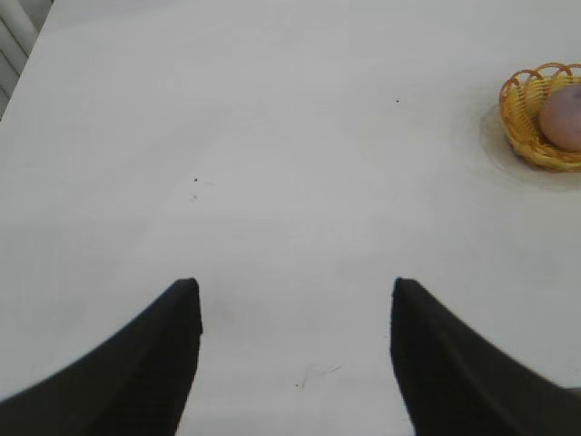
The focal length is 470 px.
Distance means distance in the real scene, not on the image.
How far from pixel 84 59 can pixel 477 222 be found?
442 mm

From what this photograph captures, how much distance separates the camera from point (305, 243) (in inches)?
15.29

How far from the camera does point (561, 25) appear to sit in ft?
1.806

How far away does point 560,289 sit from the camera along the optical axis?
14.32 inches

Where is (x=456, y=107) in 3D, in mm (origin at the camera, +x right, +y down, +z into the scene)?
(162, -100, 478)

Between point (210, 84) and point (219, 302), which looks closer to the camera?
point (219, 302)

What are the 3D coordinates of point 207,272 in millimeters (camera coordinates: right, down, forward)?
(-71, 53, 374)

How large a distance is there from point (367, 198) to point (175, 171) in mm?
176

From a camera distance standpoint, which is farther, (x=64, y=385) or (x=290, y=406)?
(x=290, y=406)

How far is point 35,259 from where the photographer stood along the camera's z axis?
380 millimetres

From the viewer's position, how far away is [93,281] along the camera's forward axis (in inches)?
14.53

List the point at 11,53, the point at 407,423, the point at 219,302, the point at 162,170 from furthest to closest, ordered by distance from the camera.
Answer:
the point at 11,53
the point at 162,170
the point at 219,302
the point at 407,423

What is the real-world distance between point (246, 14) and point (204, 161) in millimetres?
231

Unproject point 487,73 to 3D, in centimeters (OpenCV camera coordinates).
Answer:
(20.6, -14.3, 50.7)

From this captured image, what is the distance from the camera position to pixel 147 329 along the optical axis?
9.2cm

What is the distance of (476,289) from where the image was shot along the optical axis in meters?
0.365

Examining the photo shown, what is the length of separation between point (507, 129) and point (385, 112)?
11.6 cm

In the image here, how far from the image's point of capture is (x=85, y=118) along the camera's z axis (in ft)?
1.537

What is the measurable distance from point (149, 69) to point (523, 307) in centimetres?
42.8

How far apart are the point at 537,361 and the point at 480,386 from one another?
0.305 meters

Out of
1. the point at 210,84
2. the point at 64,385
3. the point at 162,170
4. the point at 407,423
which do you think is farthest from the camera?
the point at 210,84

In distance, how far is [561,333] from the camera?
1.129ft

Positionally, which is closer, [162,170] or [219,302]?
[219,302]
